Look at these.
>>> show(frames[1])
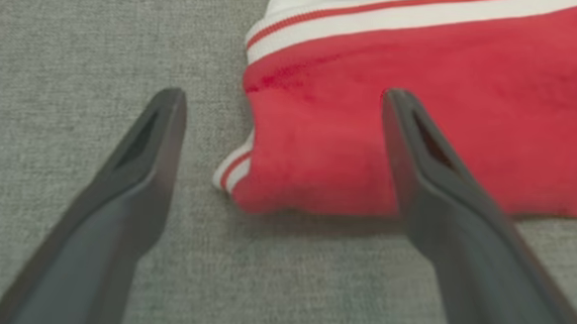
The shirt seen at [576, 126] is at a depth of one hundred thirty-seven millimetres.
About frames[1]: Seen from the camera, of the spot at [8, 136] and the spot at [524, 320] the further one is the spot at [8, 136].
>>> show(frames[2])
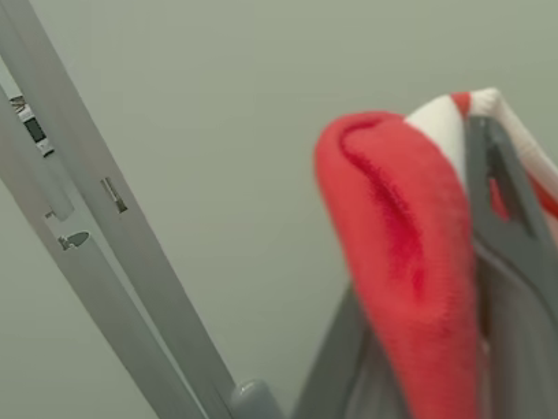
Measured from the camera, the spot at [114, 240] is six hundred forty millimetres away.
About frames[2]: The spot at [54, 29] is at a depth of five hundred seventy-four millimetres.
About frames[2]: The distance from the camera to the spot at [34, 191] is five hundred ninety-five millimetres.
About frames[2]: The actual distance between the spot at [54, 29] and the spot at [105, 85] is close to sixty-one millimetres.
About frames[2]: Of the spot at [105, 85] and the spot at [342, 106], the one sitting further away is the spot at [342, 106].
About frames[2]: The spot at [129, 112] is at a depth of six hundred nineteen millimetres.
